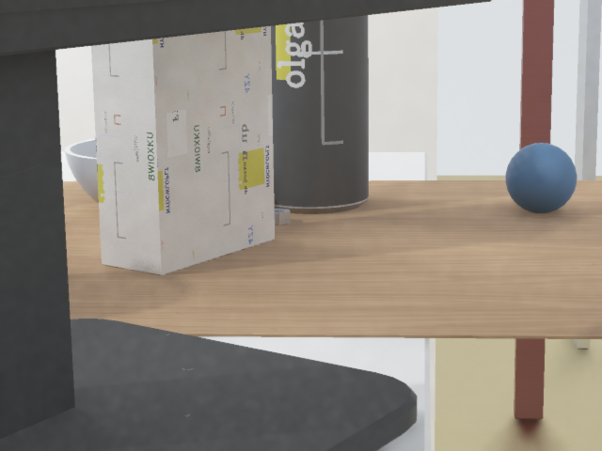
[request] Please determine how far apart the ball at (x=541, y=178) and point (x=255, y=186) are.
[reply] 165 millimetres.
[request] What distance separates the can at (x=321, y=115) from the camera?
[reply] 738 millimetres.
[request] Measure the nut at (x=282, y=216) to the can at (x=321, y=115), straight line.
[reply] 62 millimetres.
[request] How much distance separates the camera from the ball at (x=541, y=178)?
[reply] 725 millimetres.
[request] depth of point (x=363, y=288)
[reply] 594 millimetres.
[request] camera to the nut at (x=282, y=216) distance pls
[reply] 725 millimetres.
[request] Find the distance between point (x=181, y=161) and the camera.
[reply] 622 millimetres.
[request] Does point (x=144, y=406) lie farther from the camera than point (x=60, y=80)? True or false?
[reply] False.
